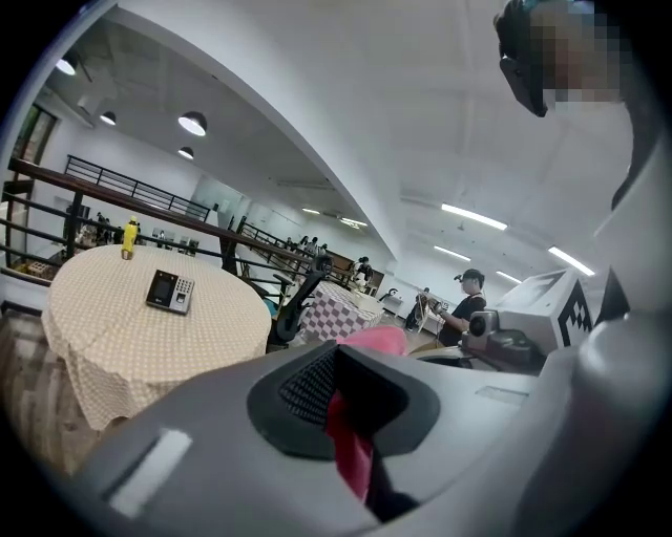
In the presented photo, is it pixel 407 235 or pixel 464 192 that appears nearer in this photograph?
pixel 464 192

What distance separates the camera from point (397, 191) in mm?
4084

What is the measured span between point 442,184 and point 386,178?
1365 mm

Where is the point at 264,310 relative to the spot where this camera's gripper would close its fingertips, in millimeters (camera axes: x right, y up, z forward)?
(-405, -197, 697)

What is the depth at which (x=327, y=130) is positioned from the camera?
1.669 m

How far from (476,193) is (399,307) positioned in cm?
515.4

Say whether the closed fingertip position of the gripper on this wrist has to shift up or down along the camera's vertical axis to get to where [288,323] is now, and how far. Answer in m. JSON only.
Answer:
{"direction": "down", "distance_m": 0.442}

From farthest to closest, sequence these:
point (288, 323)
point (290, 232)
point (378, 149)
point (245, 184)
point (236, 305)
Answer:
point (290, 232) > point (245, 184) > point (378, 149) > point (288, 323) > point (236, 305)

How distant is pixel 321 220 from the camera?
841.6 centimetres

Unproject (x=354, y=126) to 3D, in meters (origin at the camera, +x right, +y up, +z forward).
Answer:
(0.285, 2.205, 2.007)

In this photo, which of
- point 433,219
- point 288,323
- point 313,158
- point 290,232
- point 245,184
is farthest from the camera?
point 290,232

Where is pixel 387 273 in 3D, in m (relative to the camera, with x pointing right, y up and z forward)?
(2.317, -0.340, 6.879)

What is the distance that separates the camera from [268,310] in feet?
2.714

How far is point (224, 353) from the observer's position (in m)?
0.420

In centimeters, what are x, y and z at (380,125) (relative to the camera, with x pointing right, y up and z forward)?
(81.3, 258.4, 227.6)

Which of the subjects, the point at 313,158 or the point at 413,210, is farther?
the point at 413,210

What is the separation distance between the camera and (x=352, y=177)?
236.1 cm

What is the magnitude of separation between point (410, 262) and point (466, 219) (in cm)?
308.0

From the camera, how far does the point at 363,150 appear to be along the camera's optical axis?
241.3cm

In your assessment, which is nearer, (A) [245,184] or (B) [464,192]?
(B) [464,192]

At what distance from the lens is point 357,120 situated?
197.9 cm

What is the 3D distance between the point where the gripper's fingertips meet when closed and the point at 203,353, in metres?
0.548

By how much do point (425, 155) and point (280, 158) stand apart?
14.788 ft

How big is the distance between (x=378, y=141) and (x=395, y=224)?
2.944 m

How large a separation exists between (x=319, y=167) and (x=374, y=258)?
18.251ft

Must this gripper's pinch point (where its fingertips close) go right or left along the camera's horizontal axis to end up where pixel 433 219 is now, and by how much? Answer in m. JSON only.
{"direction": "right", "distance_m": 3.251}

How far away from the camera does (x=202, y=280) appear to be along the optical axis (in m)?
0.742
